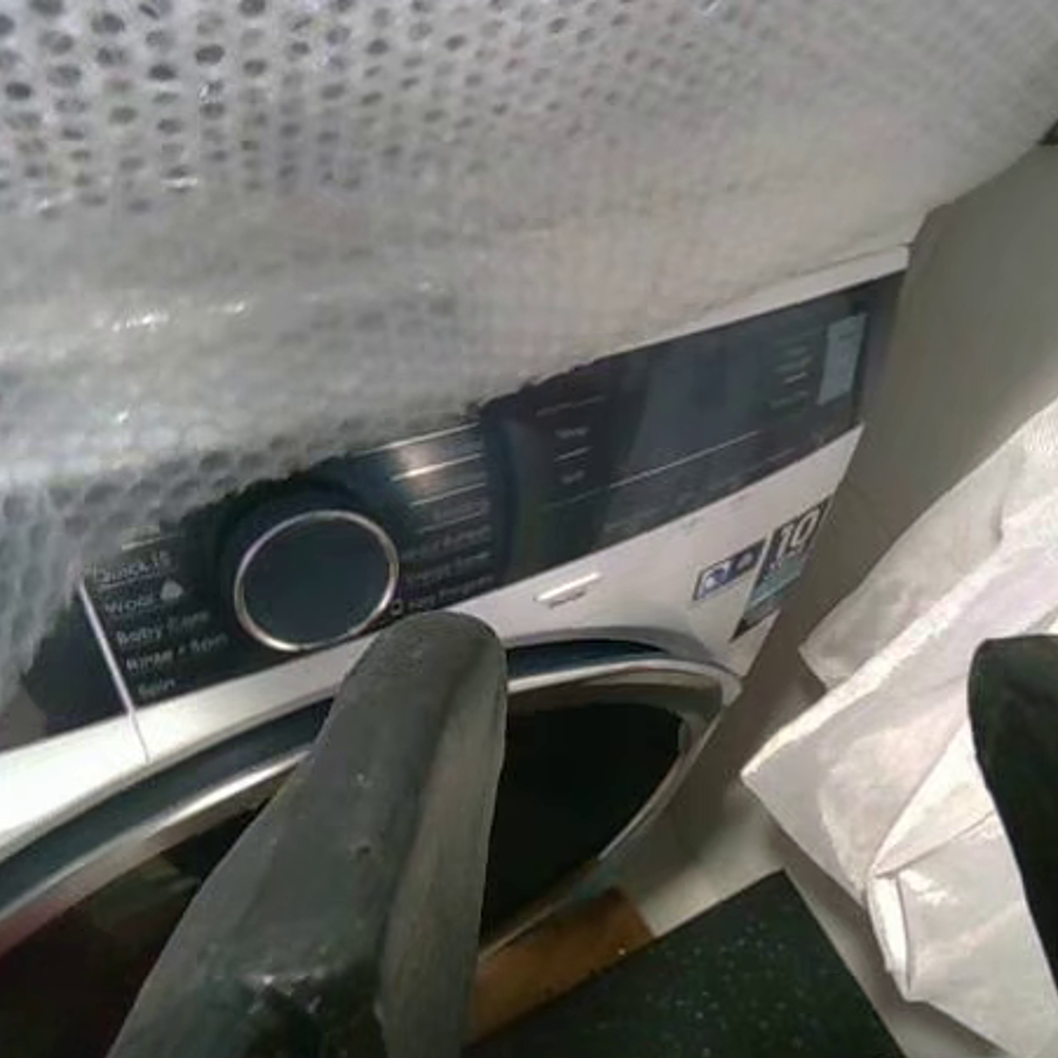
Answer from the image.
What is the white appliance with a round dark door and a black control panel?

It is a front-loading washing machine.

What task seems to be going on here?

The gripper seems to be reaching toward the controls of a washing machine, perhaps to operate it.

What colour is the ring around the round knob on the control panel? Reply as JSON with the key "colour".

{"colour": "silver"}

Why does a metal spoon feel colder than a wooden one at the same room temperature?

Metal conducts heat away from your hand faster than wood does.

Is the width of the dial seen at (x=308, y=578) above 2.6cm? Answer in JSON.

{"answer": true}

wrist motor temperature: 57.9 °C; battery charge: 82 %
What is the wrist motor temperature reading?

57.9 °C

